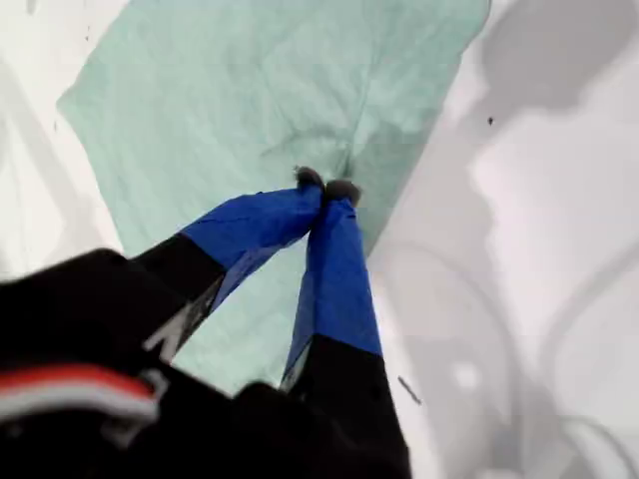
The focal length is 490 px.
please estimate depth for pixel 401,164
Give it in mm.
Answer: Its depth is about 307 millimeters.
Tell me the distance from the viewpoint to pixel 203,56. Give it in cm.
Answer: Somewhere near 38.7 centimeters.
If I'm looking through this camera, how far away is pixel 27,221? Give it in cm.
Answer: Looks like 56.0 centimeters.
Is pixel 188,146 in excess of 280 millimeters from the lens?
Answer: yep
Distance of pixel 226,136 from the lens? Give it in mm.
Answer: 388 millimeters, roughly.
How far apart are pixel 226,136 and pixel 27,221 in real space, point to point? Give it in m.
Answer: It comes to 0.315 meters.
